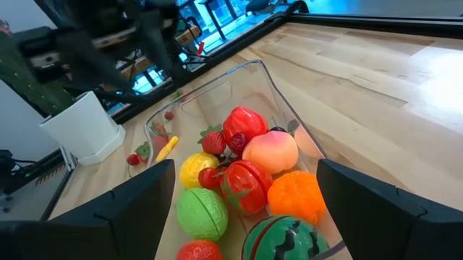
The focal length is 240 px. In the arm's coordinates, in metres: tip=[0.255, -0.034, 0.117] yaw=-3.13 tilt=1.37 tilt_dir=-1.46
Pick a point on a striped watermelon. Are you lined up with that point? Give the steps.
Striped watermelon: at (283, 238)
Where the gripper would land, going straight down: (302, 247)
Error right in the image ≈ -0.010 m
Error up in the image ≈ 0.006 m
Image right, in the arm's axes = (cos(yaw), sin(yaw)) = (cos(-3.13), sin(-3.13)) = (-1.000, -0.012)
Image up, in the arm's axes = (-sin(yaw), cos(yaw)) = (0.012, -1.000)
Move = error right × image right + error up × image up = -0.010 × (-1.000, -0.012) + 0.006 × (0.012, -1.000) = (0.010, -0.006) m
Target = tip + move = (0.255, -0.034) + (0.010, -0.006) = (0.265, -0.040) m
Distance to move = √(0.010² + (-0.006)²) = 0.012 m
Lined up (within 0.02 m)? 0.012 < 0.02, so yes
